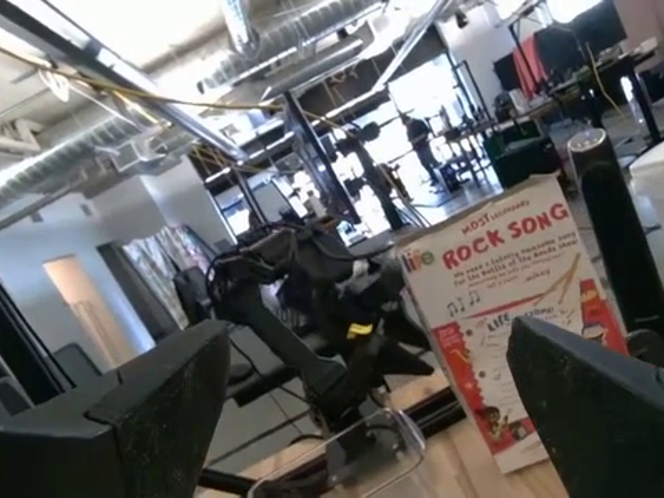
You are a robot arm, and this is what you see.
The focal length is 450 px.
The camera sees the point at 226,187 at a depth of 511 cm.
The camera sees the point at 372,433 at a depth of 71 cm.
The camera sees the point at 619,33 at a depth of 376 cm.
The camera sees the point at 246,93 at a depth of 508 cm.
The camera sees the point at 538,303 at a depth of 50 cm.
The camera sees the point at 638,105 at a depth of 392 cm.
